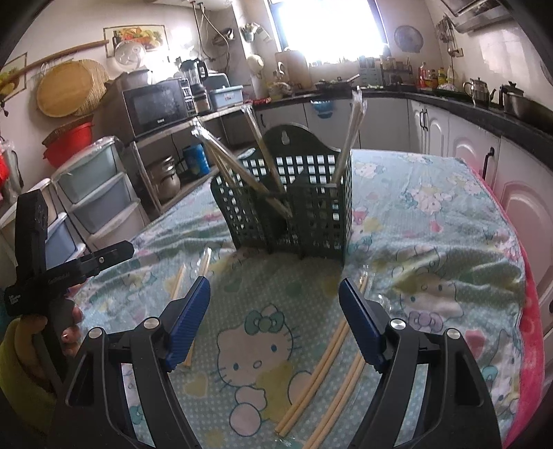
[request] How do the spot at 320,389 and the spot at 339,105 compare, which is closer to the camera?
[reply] The spot at 320,389
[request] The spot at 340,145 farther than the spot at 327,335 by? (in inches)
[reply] 53.9 in
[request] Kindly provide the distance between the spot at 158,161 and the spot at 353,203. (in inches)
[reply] 41.8 in
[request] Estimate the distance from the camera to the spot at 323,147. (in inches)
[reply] 9.9 in
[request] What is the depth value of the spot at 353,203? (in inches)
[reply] 14.2 in
